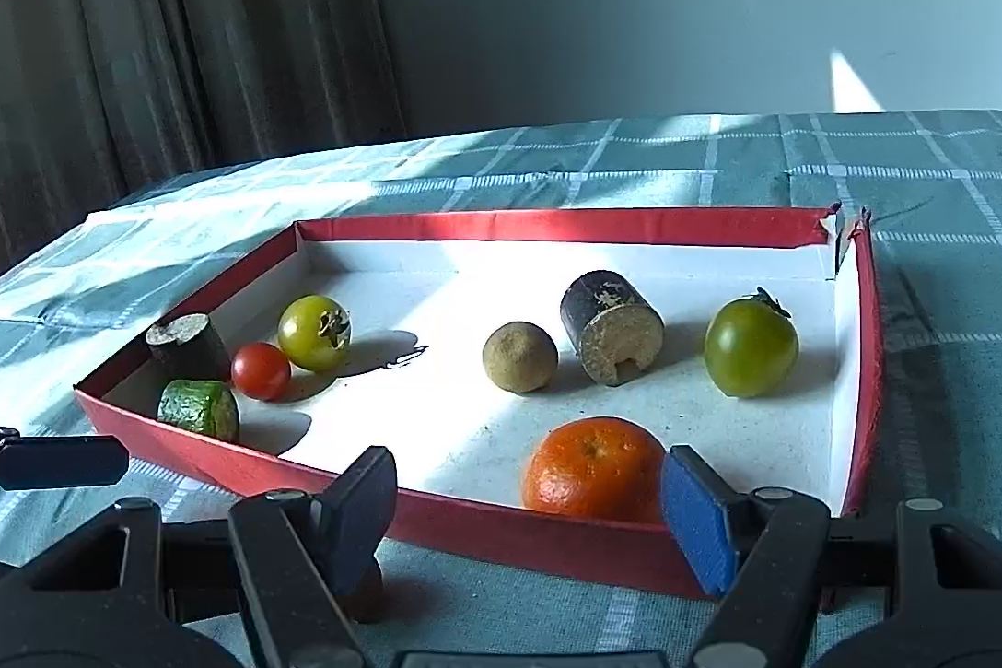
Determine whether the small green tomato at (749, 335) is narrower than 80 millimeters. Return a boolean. true
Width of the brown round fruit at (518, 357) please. roughly 29 millimeters
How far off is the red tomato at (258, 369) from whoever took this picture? roughly 285 millimeters
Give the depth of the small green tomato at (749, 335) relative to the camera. roughly 231 millimeters
